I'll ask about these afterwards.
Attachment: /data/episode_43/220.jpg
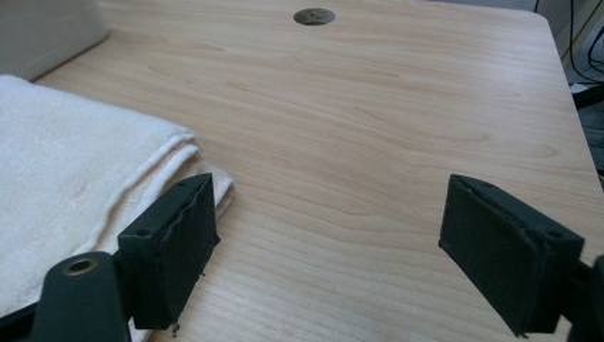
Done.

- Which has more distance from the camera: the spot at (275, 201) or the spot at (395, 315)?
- The spot at (275, 201)
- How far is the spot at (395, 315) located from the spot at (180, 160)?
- 4.9 inches
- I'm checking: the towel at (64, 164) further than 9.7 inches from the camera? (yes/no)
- No
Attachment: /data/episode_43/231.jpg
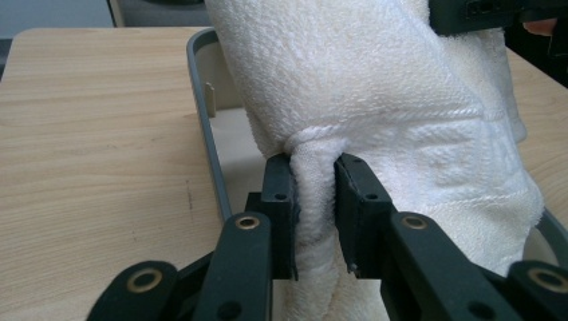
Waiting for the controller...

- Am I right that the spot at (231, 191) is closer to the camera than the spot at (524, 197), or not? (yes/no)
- No
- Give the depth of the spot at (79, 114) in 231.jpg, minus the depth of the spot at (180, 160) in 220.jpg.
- 4.9 inches
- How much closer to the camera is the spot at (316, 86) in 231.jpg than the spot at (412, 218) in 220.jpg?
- 3.1 inches
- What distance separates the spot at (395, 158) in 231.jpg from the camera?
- 4.8 inches
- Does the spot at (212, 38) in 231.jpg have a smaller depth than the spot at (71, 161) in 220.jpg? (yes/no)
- No
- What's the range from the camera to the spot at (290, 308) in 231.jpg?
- 3.6 inches
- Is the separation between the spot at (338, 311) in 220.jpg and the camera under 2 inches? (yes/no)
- No
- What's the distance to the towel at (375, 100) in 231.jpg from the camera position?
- 4.3 inches
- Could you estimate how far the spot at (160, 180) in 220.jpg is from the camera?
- 5.6 inches
